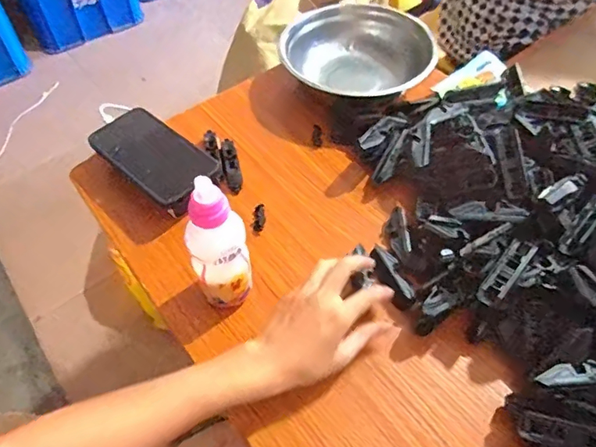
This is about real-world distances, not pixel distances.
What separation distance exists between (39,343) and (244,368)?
962 millimetres

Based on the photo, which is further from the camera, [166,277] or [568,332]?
[166,277]

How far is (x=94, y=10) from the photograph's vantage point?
6.350 ft

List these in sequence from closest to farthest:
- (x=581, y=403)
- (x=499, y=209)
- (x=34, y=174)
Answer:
(x=581, y=403) < (x=499, y=209) < (x=34, y=174)

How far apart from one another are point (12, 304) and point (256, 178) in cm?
99.1

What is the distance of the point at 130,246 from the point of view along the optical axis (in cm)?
53.1

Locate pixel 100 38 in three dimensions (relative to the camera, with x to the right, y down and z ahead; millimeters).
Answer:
(-787, -735, 1910)

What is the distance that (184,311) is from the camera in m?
0.49

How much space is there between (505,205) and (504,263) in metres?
0.07

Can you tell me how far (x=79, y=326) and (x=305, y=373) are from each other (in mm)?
960

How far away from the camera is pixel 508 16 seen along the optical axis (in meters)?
0.90

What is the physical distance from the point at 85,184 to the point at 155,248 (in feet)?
0.44

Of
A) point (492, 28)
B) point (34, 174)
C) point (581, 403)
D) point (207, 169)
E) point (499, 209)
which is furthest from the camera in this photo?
point (34, 174)

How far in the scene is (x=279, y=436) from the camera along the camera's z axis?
16.05 inches

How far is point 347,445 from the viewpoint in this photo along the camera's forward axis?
400 millimetres

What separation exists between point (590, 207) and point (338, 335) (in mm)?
260

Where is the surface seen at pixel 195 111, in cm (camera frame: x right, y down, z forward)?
(-14.2, -15.5, 66.9)

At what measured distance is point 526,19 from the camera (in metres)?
0.89

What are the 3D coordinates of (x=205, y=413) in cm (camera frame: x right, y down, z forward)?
(-7.1, 14.5, 36.9)

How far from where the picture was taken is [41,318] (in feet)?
3.85

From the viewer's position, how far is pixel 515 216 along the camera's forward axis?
1.556 ft

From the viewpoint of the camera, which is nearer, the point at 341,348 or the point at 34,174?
the point at 341,348

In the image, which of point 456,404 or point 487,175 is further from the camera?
point 487,175
